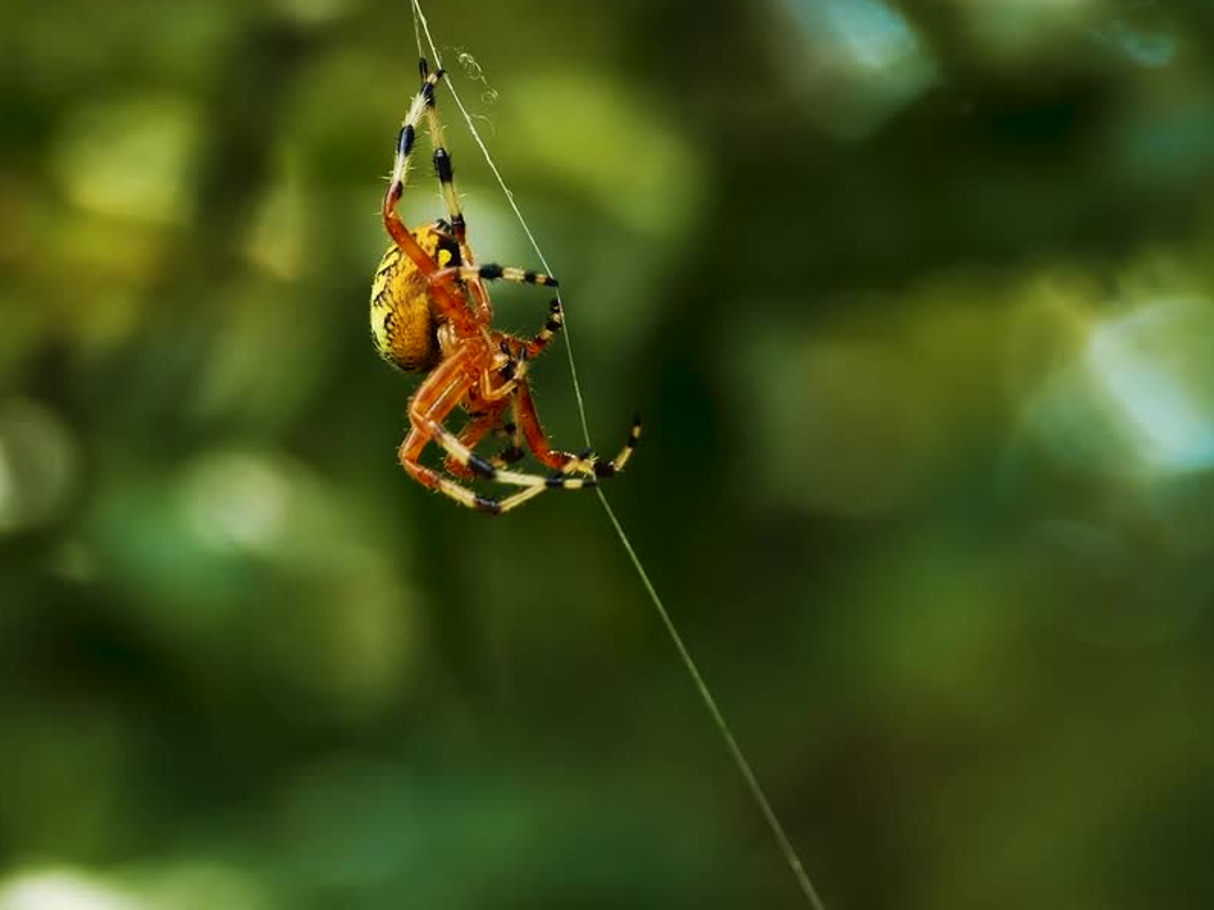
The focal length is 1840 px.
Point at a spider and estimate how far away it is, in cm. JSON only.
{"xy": [462, 346], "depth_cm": 12.5}
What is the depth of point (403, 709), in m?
0.142
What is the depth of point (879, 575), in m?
0.143
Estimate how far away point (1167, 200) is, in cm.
11.1
